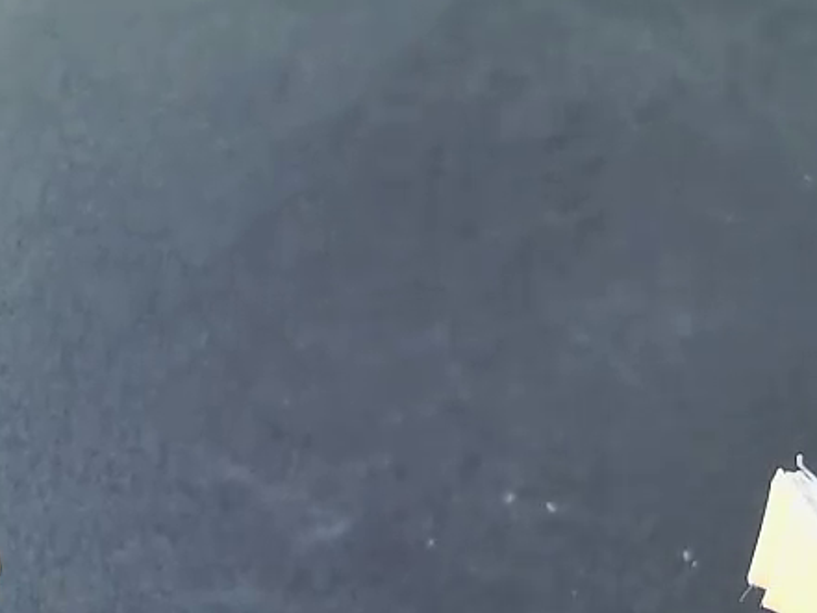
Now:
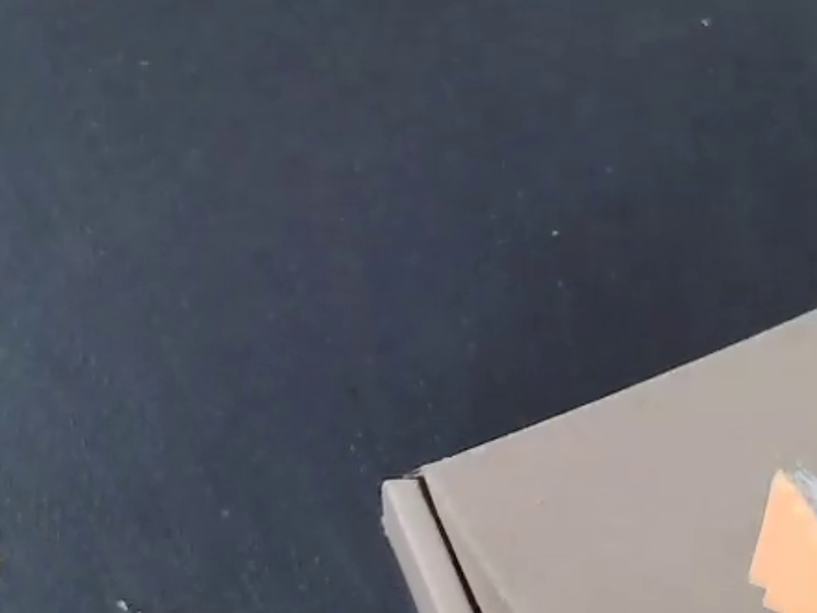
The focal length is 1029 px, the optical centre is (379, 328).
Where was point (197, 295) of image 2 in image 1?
[759, 377]
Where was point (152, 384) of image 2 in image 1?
[727, 422]
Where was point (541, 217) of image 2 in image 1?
out of view
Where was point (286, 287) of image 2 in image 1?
[811, 389]
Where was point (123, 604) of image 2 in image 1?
[686, 554]
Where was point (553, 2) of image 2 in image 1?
out of view
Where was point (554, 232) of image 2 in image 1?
out of view
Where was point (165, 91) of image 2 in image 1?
[744, 245]
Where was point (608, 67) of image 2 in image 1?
out of view
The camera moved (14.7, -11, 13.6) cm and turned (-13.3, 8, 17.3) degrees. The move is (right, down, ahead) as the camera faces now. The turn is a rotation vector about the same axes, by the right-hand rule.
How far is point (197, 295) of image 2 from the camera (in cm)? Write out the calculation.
Same point in image 1: (759, 377)
Lens distortion: too large to triangulate
Depth by eye ≈ 29.9 cm
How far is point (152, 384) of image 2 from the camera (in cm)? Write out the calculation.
Same point in image 1: (727, 422)
Lens distortion: too large to triangulate
Depth by eye ≈ 29.0 cm
